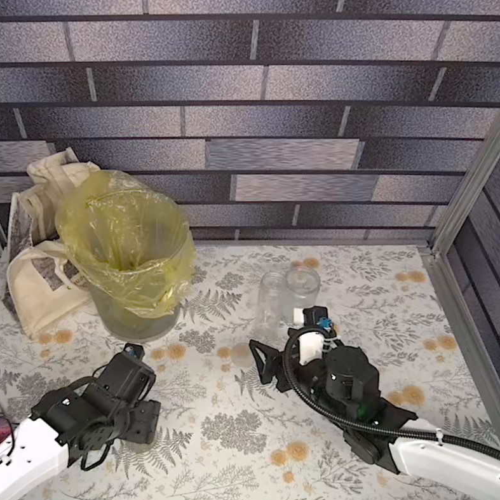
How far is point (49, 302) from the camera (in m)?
1.026
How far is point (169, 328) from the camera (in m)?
1.056
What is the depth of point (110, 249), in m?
1.009
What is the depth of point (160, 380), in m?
0.983
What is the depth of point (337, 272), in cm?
117.6
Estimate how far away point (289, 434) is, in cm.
90.5
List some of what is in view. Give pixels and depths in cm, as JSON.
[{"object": "grey mesh trash bin", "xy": [119, 321], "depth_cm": 103.1}]
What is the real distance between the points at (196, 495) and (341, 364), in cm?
38.9
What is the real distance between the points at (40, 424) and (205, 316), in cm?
59.4
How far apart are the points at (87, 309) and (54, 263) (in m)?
0.198
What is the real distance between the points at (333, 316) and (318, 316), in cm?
40.6
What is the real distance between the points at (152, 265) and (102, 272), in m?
0.089
